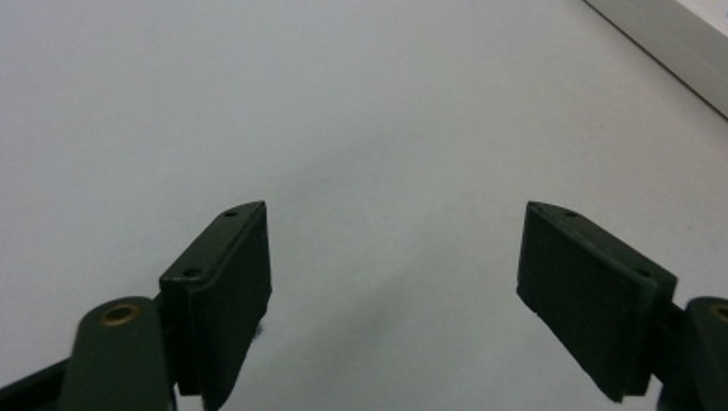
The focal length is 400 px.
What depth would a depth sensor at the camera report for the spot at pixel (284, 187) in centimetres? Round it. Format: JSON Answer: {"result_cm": 17}
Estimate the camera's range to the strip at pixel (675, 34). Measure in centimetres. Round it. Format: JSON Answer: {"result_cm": 19}
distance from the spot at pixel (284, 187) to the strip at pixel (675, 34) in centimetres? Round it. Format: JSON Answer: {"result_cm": 20}
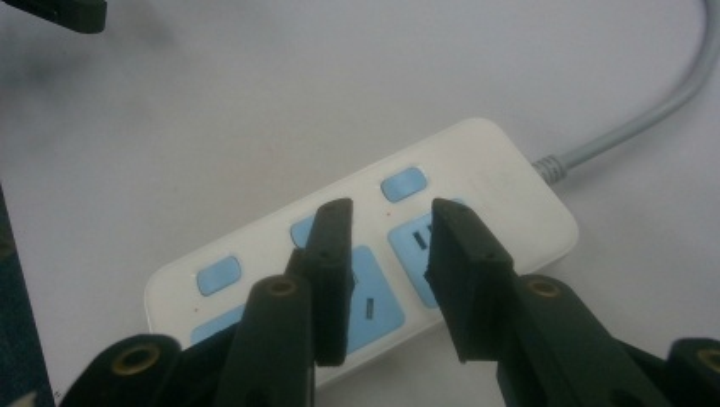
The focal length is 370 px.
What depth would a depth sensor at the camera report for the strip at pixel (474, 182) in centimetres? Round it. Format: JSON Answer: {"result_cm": 15}
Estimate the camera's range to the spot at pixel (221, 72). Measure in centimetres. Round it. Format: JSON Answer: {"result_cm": 24}
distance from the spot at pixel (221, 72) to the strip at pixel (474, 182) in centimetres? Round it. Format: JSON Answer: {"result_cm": 18}
